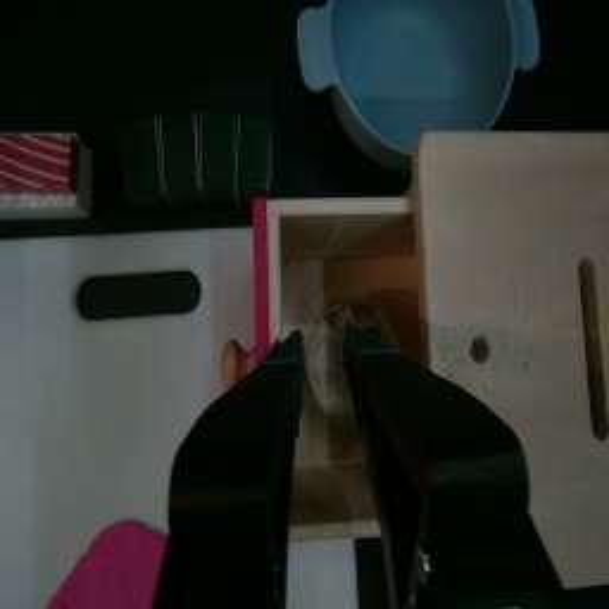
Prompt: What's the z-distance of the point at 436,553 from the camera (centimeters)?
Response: Around 6.9 centimetres.

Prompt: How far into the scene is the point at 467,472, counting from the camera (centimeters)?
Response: Around 7.1 centimetres.

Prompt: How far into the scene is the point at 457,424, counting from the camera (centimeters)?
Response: Around 7.8 centimetres.

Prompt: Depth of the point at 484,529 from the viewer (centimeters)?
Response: Around 6.9 centimetres.

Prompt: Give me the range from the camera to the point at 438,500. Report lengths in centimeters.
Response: Around 7.0 centimetres.

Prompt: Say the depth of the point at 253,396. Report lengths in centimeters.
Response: Around 9.4 centimetres.

